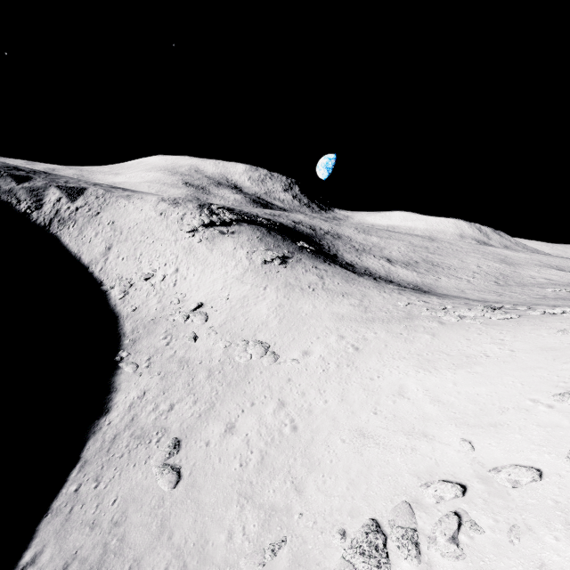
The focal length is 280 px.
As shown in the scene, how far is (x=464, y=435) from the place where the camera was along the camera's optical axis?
11.5m

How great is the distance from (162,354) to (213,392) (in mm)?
7896

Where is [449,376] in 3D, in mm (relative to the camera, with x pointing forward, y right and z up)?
(15461, 8914, -4952)

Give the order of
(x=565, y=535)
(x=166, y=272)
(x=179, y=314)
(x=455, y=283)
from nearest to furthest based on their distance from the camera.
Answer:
1. (x=565, y=535)
2. (x=179, y=314)
3. (x=166, y=272)
4. (x=455, y=283)

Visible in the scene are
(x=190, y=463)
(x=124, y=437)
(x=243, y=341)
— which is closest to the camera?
(x=190, y=463)

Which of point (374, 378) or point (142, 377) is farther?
point (142, 377)

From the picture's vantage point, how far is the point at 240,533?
34.6 feet

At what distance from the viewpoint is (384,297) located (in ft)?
101

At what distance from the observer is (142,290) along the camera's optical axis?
33.9 metres

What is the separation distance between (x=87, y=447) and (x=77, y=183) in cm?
5017

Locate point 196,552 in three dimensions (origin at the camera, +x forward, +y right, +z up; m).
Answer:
(10.12, -3.15, -9.51)

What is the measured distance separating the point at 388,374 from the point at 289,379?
6614mm

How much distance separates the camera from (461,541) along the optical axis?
8.14 meters

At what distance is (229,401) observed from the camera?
741 inches

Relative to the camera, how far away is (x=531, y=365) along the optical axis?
1390 cm

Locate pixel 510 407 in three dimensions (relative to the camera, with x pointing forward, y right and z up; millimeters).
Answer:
(11922, 9444, -5123)

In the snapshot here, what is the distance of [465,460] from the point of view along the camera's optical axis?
1053cm

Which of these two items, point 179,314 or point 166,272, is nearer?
point 179,314

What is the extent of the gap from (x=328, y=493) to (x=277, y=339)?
47.9 feet

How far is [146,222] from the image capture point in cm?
4256

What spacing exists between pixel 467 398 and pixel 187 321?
24796mm

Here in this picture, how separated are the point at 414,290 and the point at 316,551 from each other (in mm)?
31720
